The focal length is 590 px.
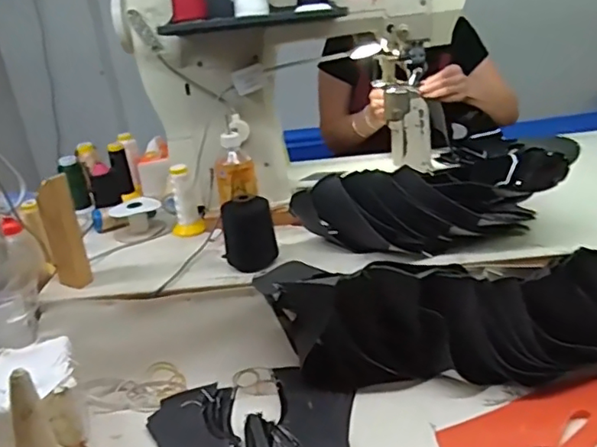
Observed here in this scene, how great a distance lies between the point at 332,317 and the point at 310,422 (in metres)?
0.130

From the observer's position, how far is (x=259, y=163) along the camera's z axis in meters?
1.044

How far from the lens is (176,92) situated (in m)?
1.040

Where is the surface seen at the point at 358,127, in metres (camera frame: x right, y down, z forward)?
(0.140, -0.223, 1.358)

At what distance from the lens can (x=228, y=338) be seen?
0.884 m

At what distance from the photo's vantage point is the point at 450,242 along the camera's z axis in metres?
0.877

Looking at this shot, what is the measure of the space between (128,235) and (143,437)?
434 mm

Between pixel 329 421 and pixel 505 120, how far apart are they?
3.103 feet

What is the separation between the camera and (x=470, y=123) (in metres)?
1.281

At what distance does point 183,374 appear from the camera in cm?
87.2

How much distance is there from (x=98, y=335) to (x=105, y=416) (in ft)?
0.431

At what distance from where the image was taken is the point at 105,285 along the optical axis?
920mm

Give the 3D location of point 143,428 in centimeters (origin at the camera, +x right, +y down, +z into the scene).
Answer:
(-19.7, 26.0, 75.1)

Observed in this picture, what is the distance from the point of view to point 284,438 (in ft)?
2.274

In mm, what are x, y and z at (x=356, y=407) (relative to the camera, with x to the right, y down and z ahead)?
(73, 233, 743)

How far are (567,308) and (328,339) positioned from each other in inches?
11.89

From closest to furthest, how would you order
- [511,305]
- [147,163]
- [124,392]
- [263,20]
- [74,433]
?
[74,433] → [511,305] → [124,392] → [263,20] → [147,163]

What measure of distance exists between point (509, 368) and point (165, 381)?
0.478m

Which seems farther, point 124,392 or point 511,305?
point 124,392

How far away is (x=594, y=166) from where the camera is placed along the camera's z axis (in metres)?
1.102

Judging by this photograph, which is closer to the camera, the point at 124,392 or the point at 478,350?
the point at 478,350

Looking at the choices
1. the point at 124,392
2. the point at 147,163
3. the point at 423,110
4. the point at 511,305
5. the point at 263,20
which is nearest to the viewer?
the point at 511,305

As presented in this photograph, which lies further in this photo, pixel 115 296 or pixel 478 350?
pixel 115 296
